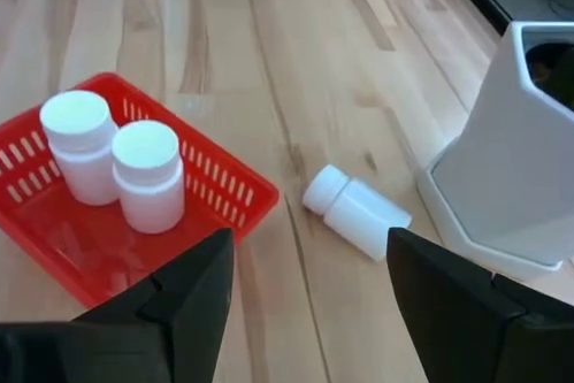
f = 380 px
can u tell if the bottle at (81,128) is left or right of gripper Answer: Left.
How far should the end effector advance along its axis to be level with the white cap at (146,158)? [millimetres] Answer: 97 mm.
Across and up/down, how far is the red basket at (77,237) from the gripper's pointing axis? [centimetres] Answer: Left 14 cm, then down 6 cm.
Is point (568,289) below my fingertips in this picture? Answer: Yes.
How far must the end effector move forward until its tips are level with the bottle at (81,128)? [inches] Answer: 4 in.
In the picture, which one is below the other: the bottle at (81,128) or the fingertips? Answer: The fingertips.
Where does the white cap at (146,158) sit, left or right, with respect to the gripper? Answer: Left.
